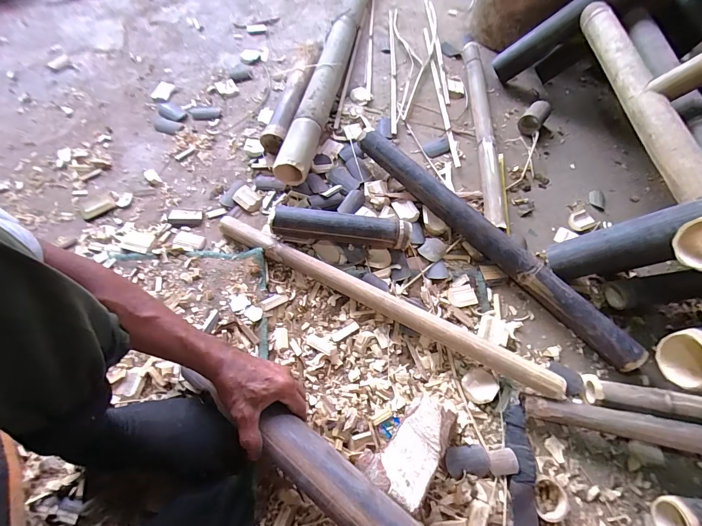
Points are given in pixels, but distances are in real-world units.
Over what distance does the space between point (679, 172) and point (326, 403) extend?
2.224 feet

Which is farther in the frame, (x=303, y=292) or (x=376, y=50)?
(x=376, y=50)

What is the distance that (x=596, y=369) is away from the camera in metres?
0.58

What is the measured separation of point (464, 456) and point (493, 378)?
0.13 meters

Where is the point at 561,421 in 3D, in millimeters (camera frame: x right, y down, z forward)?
(324, 244, 511)

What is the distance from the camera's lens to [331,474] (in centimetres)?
40.6

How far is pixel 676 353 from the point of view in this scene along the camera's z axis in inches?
15.60

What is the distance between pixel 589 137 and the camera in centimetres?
85.0

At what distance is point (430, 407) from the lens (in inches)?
18.65

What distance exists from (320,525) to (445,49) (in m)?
1.14

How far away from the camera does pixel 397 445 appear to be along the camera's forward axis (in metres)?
0.47

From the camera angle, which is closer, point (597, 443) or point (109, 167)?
point (597, 443)

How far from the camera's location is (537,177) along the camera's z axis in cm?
77.5

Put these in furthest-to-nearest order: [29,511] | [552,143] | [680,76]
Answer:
1. [552,143]
2. [680,76]
3. [29,511]

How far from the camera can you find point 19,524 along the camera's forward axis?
426mm

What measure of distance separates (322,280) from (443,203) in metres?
0.28

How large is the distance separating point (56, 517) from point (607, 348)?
33.23 inches

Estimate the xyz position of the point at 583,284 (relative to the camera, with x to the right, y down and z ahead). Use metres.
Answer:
(0.444, 0.041, 0.633)

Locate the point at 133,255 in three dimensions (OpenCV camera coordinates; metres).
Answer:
(-0.401, -0.014, 0.610)

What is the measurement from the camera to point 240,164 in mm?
736

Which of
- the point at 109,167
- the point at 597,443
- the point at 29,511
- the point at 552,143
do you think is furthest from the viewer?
the point at 552,143

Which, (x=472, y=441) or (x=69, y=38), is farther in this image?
(x=69, y=38)

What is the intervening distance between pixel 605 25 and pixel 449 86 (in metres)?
0.34
